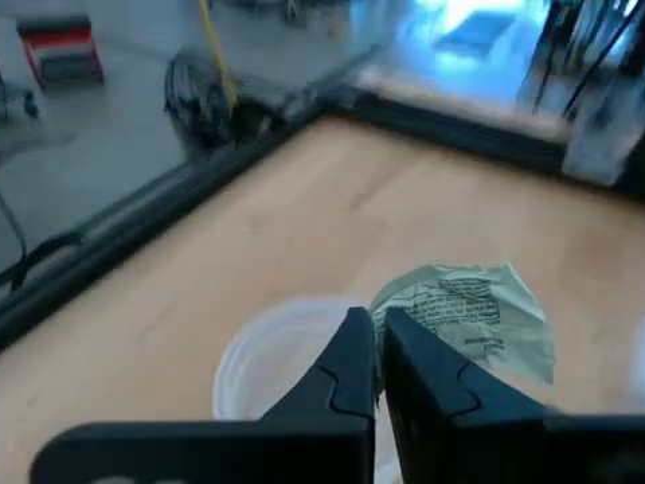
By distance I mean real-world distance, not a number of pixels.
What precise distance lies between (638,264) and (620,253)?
1.7 cm

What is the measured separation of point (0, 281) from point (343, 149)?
4.969ft

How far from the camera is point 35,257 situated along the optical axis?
1.241 meters

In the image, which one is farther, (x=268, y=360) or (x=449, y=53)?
(x=449, y=53)

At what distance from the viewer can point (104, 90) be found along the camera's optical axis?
270.7 cm

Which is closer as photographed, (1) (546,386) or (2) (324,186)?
(1) (546,386)

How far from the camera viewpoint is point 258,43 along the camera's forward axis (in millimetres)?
3515

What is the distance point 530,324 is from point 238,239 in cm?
28.5

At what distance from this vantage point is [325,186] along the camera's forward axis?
439 mm

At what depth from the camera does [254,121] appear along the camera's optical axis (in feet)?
1.633

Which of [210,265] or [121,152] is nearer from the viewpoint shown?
[210,265]

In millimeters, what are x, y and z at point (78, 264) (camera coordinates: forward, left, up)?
(317, 177, -16)

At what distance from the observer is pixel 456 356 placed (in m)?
0.076

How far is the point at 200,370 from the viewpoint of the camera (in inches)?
10.81

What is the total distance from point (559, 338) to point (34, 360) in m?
0.351

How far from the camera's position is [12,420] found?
0.805 ft

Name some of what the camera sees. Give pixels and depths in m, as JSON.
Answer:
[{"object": "crumpled green-and-white packet", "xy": [469, 316], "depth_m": 0.115}]

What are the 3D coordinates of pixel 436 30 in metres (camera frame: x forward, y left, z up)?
(3.585, -0.943, 1.755)
